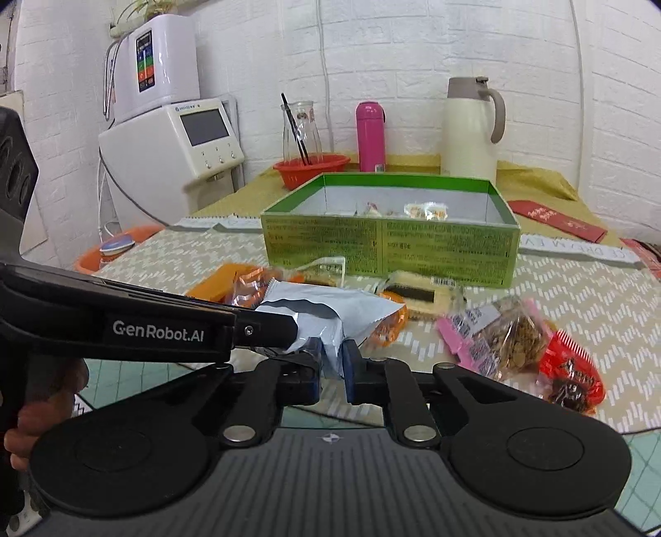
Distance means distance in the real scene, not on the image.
Input: If I drew a straight line from the spot at pixel x=214, y=394 to the spot at pixel x=524, y=124, how long would it be? Tell me briefly.
Output: ~0.828 m
Input: From where this photo was taken, how far away is the spot at pixel x=438, y=453? Tell me briefly.
Output: Approximately 0.050 m.
Input: What's the depth to the spot at pixel x=533, y=153? Tell me briefly.
Output: Approximately 0.619 m.
